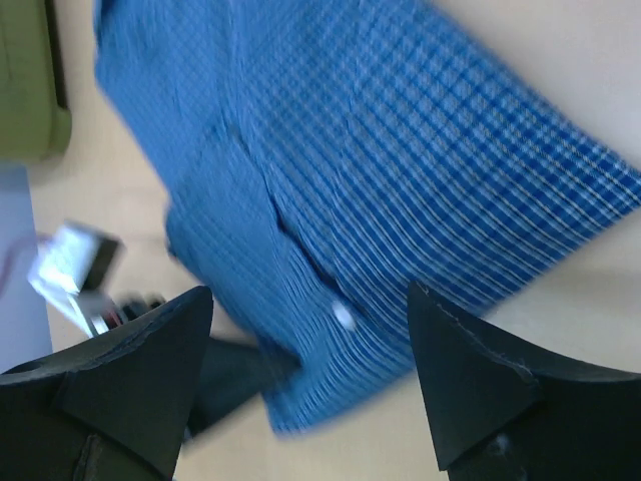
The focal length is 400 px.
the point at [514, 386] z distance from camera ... 3 inches
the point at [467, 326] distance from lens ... 4 inches
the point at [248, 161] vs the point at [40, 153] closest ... the point at [248, 161]
